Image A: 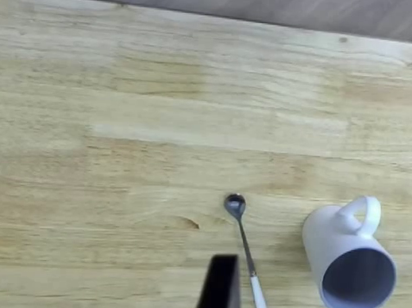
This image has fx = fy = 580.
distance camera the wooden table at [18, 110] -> About 637 mm.
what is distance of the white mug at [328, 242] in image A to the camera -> About 603 mm.
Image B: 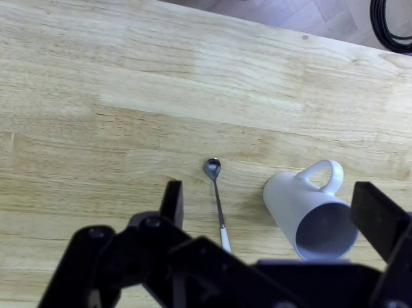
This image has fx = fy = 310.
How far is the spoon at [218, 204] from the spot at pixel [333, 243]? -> About 166 mm.
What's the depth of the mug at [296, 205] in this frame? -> About 377 mm.
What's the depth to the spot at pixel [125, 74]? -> About 404 mm.
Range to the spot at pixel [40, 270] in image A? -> About 695 mm.
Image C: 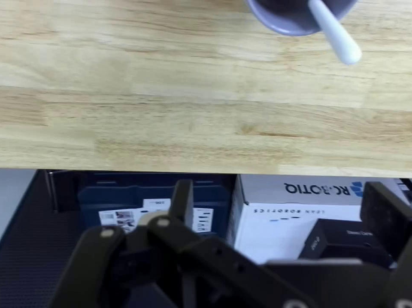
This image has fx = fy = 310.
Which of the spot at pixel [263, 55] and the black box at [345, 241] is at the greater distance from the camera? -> The black box at [345, 241].
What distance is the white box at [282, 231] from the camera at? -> About 783 mm.
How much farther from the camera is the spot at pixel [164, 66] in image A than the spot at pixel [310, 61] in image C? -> 267 mm.
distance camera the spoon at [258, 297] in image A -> About 715 mm.
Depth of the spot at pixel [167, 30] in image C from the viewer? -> About 331 mm.
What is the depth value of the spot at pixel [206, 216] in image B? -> About 477 mm.
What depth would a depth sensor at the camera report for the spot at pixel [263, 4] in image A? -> About 1337 mm.
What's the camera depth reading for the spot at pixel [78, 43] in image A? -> About 619 mm.
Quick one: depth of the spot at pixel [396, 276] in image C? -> About 77 mm.
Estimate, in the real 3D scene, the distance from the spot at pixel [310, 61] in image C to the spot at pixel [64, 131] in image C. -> About 311 mm.
